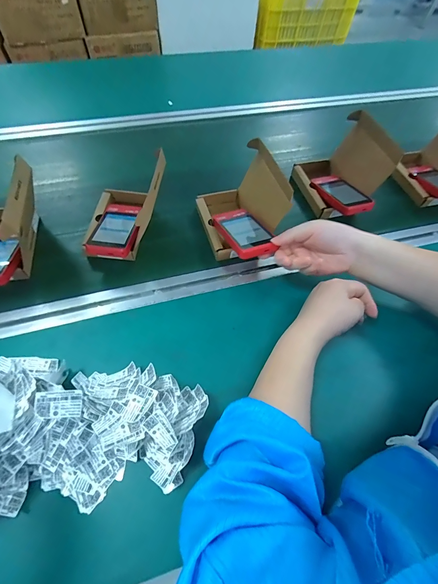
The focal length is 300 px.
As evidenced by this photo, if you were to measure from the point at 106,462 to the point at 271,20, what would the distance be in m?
2.525

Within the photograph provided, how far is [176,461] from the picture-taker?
1.060 feet

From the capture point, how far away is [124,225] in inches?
19.14

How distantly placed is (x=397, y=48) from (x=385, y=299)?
1058 mm

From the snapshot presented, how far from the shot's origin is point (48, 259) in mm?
493

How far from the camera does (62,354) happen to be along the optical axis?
40.7 centimetres

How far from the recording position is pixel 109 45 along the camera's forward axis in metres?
1.701

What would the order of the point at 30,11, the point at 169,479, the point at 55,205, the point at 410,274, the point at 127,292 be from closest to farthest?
1. the point at 169,479
2. the point at 410,274
3. the point at 127,292
4. the point at 55,205
5. the point at 30,11

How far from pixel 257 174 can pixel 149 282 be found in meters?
0.252

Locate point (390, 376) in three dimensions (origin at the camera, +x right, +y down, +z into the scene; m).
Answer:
(0.246, 0.121, 0.428)

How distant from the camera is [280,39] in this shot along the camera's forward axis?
1.526 m

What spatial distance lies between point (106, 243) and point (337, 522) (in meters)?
0.440

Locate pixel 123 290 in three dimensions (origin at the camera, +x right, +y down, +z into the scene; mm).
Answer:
(-146, -2, 459)

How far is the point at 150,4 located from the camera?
1915mm

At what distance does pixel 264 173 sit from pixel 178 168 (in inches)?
9.52

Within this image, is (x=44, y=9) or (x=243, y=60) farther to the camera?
(x=44, y=9)

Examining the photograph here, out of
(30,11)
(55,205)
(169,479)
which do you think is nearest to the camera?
(169,479)

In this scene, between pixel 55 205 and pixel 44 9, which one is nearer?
pixel 55 205

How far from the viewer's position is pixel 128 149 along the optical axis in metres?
0.652

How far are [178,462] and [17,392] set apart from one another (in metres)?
0.177

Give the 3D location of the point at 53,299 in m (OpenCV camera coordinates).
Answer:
(-0.250, 0.011, 0.449)

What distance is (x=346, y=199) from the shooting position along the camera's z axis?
0.569 meters

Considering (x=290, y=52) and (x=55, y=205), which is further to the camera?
(x=290, y=52)
